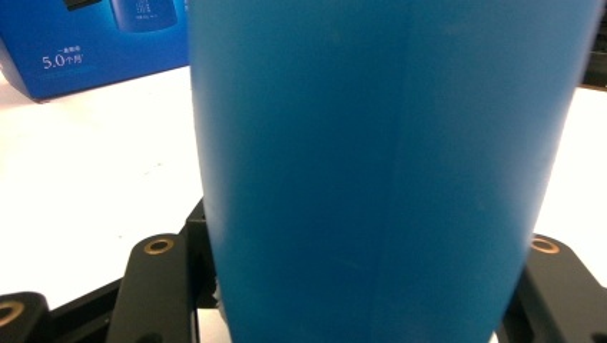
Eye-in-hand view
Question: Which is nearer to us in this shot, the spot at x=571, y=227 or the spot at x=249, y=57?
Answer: For the spot at x=571, y=227 versus the spot at x=249, y=57, closer to the camera is the spot at x=249, y=57.

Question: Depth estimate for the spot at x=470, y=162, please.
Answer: Along the camera's viewing axis, the spot at x=470, y=162 is 42 mm out.

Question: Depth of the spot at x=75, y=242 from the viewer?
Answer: The camera's distance to the spot at x=75, y=242 comes out to 141 mm.

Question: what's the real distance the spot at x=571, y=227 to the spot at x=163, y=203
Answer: A string stretched from the spot at x=571, y=227 to the spot at x=163, y=203 would measure 203 mm.

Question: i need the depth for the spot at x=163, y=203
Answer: The camera is separated from the spot at x=163, y=203 by 164 mm.

